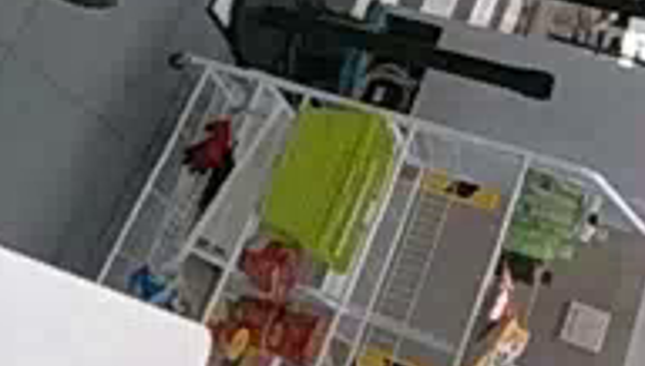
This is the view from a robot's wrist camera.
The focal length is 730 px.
the depth at pixel (471, 72)?
A) 2.7 m
B) 1.9 m
Answer: B)
Which of pixel (599, 75) or pixel (498, 78) is the shorter distance from the camera?
A) pixel (599, 75)
B) pixel (498, 78)
Answer: B)
So how far away from us is pixel (461, 95) in this picture?
A) 2.5 m
B) 1.0 m
C) 1.6 m
Answer: A)
I need to know which is nearer the camera, pixel (441, 156) or pixel (280, 310).
A) pixel (280, 310)
B) pixel (441, 156)
Answer: A)
Along the viewing direction, how far away is pixel (166, 55)?
A) 1.8 m
B) 3.5 m
C) 0.9 m
D) 0.5 m
Answer: A)
Measure the straight-line distance from pixel (166, 55) to pixel (498, 78).
A) 1.4 m
B) 0.8 m
Answer: B)
Q: distance between pixel (599, 75) and pixel (280, 310)?
A) 0.7 m
B) 1.4 m
C) 2.7 m
D) 5.4 m
Answer: B)
